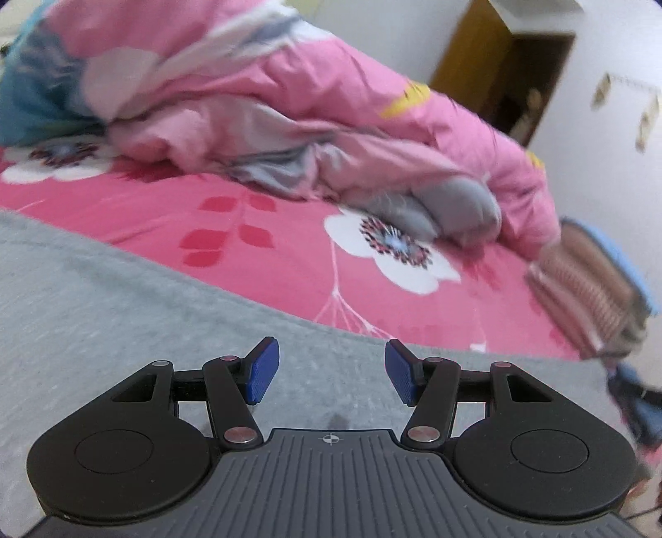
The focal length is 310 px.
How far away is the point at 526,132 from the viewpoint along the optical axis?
183.9 centimetres

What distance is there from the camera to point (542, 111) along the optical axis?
166.4 centimetres

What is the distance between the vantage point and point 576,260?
511 millimetres

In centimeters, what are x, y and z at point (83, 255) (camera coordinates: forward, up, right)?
(18.5, 1.3, -19.4)

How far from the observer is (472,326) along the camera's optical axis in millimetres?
376

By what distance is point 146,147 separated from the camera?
0.34 m

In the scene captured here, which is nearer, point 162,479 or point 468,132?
point 162,479

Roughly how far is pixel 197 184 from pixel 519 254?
0.84 metres

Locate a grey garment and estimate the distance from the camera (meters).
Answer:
(103, 298), 0.172 meters

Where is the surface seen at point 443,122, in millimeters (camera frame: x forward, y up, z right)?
(578, 320, 236)

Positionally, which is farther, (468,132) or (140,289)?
(468,132)

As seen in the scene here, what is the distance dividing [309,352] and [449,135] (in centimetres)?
59.2

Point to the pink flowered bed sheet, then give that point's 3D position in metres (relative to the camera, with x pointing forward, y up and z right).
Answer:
[289, 248], at (0.372, 0.028, -0.052)

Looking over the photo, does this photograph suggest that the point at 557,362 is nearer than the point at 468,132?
Yes

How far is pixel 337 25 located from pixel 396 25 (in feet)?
1.55

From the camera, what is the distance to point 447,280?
18.33 inches

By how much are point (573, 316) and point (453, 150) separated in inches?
17.52

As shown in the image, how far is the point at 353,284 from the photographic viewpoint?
0.36 m

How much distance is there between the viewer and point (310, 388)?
19.8 centimetres
